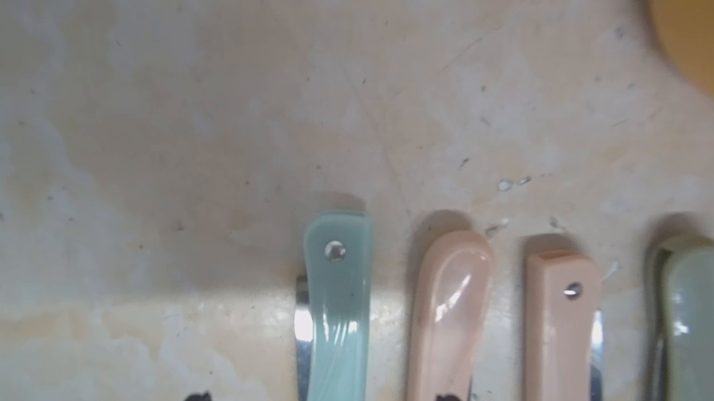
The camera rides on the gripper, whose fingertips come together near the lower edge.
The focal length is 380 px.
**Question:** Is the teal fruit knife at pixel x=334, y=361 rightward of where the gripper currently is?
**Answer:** Yes

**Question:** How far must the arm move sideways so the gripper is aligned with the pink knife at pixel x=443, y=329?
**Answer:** Right 4.4 cm

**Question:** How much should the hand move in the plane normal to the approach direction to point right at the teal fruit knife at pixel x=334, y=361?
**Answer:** Right 1.0 cm, down 2.3 cm

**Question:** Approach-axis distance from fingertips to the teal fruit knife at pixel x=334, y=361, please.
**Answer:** 2.8 cm

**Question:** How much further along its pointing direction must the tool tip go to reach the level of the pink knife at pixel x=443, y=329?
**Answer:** 2.7 cm

